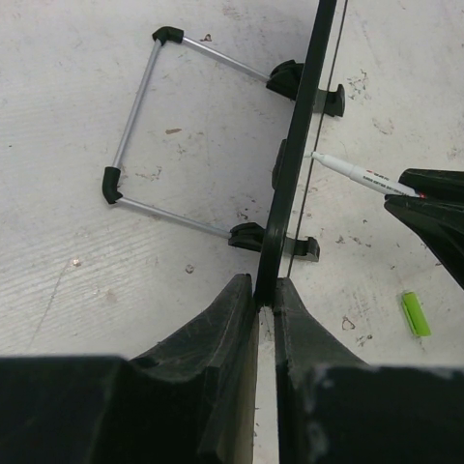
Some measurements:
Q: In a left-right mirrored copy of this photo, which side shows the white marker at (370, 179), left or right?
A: left
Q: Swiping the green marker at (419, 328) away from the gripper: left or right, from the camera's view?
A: right
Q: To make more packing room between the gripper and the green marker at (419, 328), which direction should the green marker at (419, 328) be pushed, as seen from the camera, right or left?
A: right
